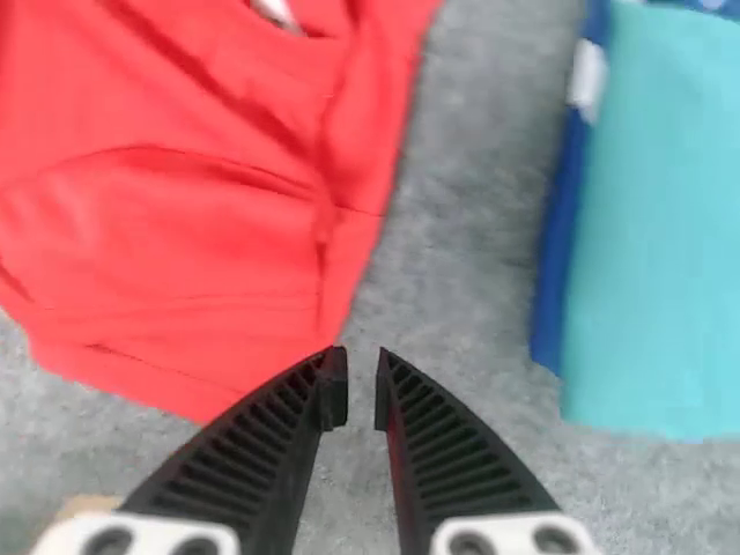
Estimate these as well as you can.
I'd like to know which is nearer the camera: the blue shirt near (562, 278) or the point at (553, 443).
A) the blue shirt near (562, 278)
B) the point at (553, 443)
A
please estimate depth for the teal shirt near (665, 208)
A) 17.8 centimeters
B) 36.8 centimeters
A
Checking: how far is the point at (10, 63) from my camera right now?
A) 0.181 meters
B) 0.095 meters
A
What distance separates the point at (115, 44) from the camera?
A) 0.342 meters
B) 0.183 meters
B
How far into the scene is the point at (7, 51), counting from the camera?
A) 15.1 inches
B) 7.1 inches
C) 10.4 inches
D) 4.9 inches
B
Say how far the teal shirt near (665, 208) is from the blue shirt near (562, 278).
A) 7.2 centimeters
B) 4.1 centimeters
B
